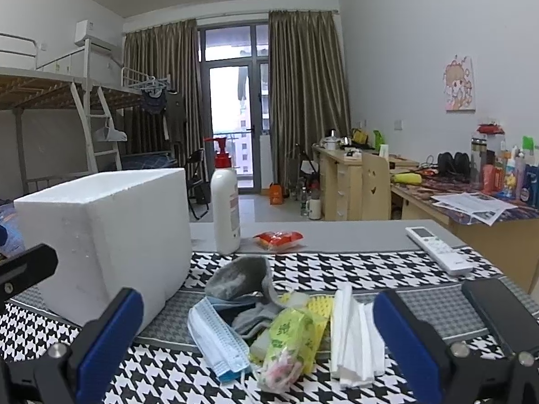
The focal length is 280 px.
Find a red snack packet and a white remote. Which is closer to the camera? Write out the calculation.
Red snack packet: at (276, 239), depth ≈ 47.7 cm
White remote: at (437, 248), depth ≈ 39.8 cm
Compare the depths: 39.8 < 47.7
Closer to the camera: white remote
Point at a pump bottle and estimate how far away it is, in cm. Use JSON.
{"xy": [226, 207], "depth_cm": 45.4}
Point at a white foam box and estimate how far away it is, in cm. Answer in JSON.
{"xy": [106, 238], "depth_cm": 22.4}
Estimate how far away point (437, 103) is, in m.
1.40
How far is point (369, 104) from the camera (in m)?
2.74
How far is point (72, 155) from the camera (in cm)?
276.6
